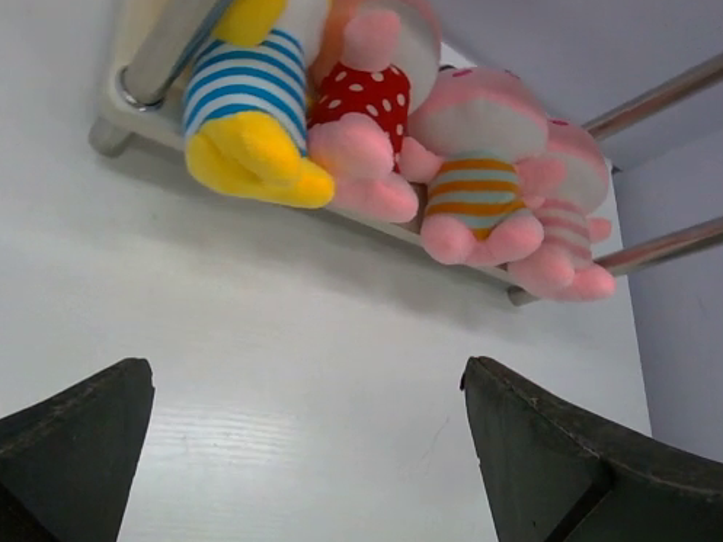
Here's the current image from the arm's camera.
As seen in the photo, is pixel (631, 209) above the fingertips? Yes.
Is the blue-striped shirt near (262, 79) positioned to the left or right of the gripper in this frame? Left.
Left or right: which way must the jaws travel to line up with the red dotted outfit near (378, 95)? Right.
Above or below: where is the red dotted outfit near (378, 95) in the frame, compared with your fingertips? Above.
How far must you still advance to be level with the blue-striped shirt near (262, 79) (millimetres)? 203 mm.
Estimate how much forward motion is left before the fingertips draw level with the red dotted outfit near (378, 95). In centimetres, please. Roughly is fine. 25 cm.
